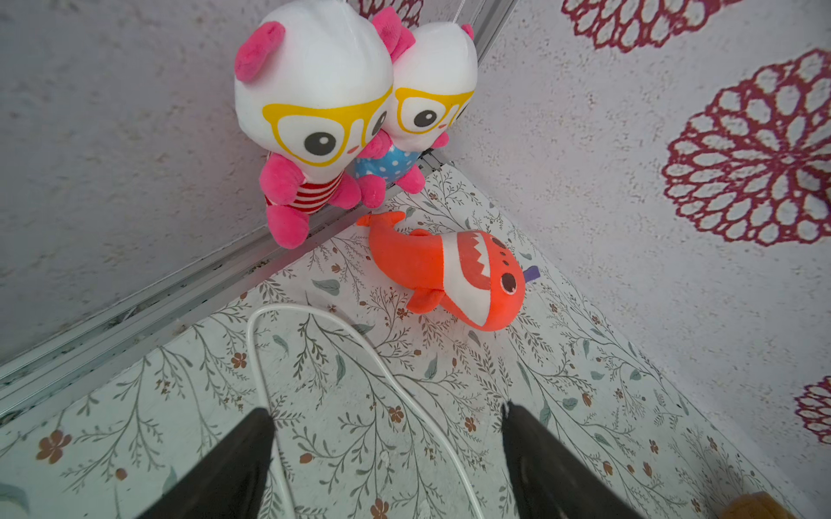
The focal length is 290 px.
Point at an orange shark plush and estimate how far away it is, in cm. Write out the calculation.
Location: (463, 273)
Endpoints: (371, 252), (524, 291)
Apparent size = √((524 − 371)² + (291 − 252)²) = 158 px
Physical size ≈ 18.1 cm
Distance from the camera = focal length × physical size ÷ apparent size = 290 × 18.1 ÷ 158 = 33.2 cm
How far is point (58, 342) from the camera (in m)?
0.255
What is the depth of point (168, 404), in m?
0.233
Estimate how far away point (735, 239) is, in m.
0.373
